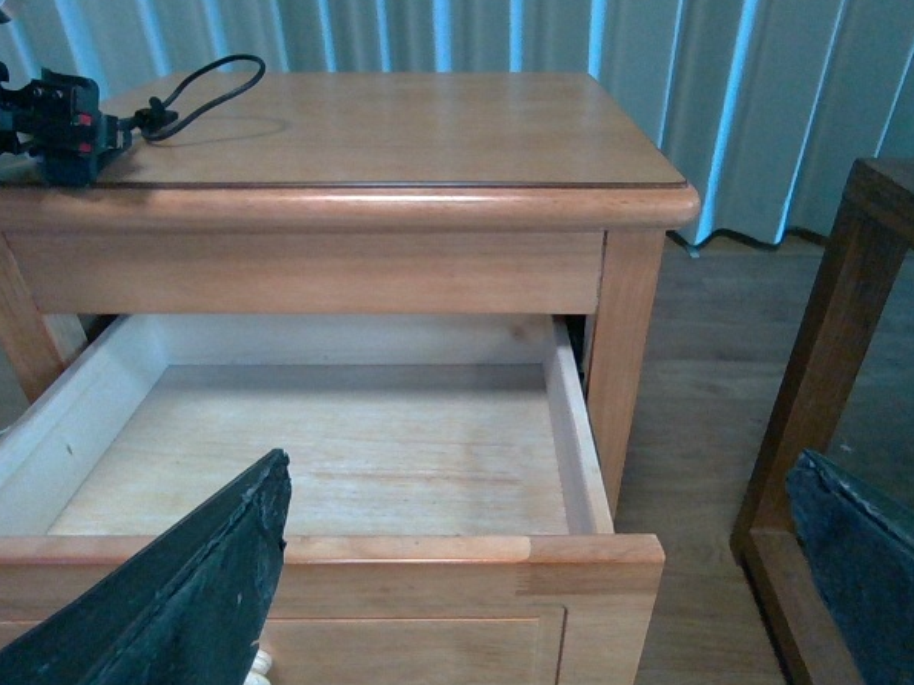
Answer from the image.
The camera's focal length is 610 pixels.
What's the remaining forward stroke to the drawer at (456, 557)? 0.095m
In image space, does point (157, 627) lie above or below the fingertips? below
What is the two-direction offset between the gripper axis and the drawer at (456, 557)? 0.018m left and 0.139m down
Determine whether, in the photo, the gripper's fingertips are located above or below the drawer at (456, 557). above
